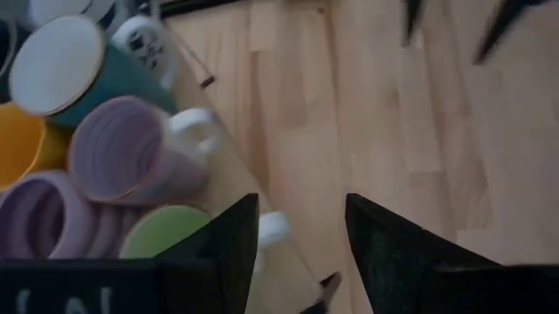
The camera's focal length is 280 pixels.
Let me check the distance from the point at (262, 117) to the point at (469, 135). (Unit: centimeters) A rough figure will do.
about 30 centimeters
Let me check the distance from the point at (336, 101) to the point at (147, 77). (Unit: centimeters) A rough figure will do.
about 27 centimeters
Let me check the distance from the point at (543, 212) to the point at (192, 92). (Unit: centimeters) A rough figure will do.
about 45 centimeters
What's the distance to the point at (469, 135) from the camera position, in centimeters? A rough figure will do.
about 38 centimeters
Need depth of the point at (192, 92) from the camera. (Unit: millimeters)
about 330 millimeters
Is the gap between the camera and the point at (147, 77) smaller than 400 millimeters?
yes
